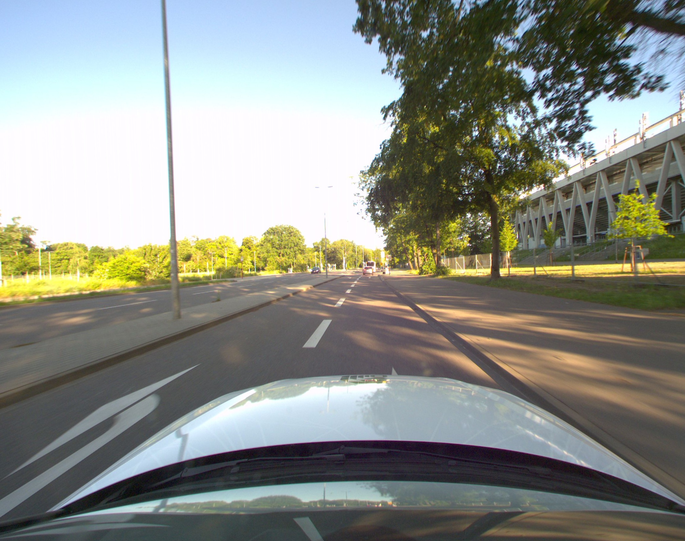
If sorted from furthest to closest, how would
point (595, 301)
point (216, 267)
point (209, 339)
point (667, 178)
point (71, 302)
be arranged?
point (667, 178) → point (216, 267) → point (71, 302) → point (595, 301) → point (209, 339)

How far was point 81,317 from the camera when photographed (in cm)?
1011

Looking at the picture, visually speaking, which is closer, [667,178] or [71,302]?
[71,302]

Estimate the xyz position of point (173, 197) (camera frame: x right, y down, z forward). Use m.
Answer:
(-4.81, -2.08, 8.53)

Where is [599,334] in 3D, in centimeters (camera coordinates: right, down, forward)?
(468, 115, 493)

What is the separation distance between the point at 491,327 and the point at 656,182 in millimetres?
86213

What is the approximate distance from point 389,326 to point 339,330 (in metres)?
1.31

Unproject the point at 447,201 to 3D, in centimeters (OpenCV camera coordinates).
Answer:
(640, -412, 1685)

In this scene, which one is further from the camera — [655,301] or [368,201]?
[368,201]

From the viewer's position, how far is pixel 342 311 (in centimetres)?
1000

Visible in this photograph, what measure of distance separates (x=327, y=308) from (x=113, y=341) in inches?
241

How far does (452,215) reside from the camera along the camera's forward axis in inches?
733

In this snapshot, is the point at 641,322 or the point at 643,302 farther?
the point at 643,302

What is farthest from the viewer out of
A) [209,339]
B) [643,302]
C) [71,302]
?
[71,302]

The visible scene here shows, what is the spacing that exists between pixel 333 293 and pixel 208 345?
1055 cm

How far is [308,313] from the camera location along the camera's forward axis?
31.6ft

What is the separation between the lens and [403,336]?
619cm

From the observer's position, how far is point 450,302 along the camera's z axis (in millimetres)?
10094

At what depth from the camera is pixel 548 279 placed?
15147 millimetres

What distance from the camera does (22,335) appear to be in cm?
742

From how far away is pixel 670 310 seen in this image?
19.9 ft

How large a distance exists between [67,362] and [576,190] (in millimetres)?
95719

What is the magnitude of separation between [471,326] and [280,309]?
6.83m
